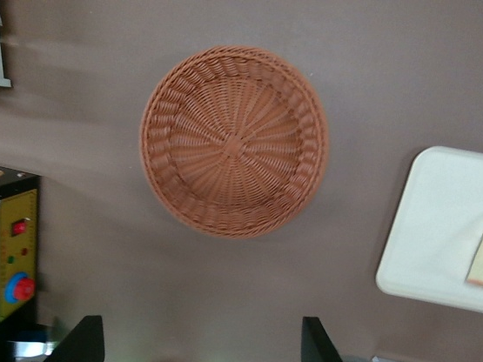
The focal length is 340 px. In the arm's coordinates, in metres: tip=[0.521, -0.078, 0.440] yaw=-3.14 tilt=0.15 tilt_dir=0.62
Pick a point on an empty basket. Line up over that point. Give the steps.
Empty basket: pixel (235, 140)
Where the gripper would land: (251, 182)
Offset right in the image ≈ -0.027 m
Offset up in the image ≈ 0.069 m
Image right, in the arm's axes = (cos(yaw), sin(yaw)) = (cos(-3.14), sin(-3.14)) = (-1.000, -0.002)
Image up, in the arm's axes = (-sin(yaw), cos(yaw)) = (0.002, -1.000)
Move = offset right × image right + offset up × image up = -0.027 × (-1.000, -0.002) + 0.069 × (0.002, -1.000) = (0.027, -0.069) m
Target = tip + move = (0.521, -0.078) + (0.027, -0.069) = (0.548, -0.147) m
Length of the move = √(0.027² + (-0.069)²) = 0.074 m
Lined up before moving (within 0.02 m)? 0.074 ≥ 0.02, so no
